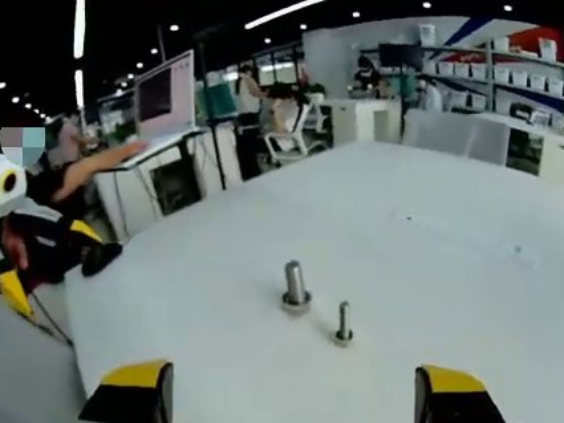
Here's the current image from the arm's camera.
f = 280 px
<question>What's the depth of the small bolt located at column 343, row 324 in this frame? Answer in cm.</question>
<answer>26.6</answer>
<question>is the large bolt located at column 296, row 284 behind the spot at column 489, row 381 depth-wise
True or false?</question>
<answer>true</answer>
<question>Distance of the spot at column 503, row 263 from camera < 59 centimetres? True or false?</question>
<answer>true</answer>
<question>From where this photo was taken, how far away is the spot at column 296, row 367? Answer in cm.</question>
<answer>25.0</answer>
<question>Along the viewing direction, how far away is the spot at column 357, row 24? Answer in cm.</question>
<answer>404.3</answer>
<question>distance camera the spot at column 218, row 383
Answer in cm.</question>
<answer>24.1</answer>
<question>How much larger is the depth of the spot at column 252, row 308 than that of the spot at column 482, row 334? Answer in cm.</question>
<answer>10.5</answer>
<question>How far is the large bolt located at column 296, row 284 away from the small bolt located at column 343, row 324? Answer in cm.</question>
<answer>7.3</answer>
